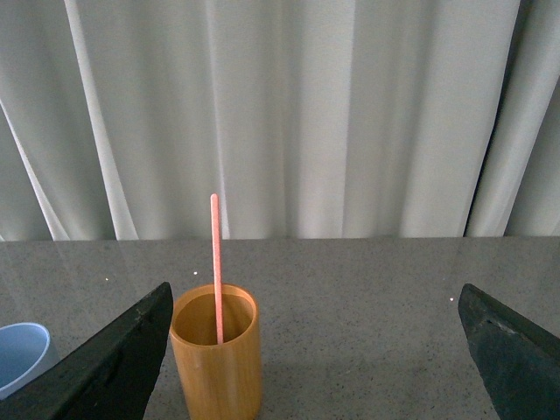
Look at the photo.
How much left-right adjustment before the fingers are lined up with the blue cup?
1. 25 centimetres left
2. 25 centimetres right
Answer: 1
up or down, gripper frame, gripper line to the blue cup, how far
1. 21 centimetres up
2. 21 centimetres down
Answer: 2
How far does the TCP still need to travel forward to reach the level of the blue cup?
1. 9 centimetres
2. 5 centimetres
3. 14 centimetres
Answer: 3
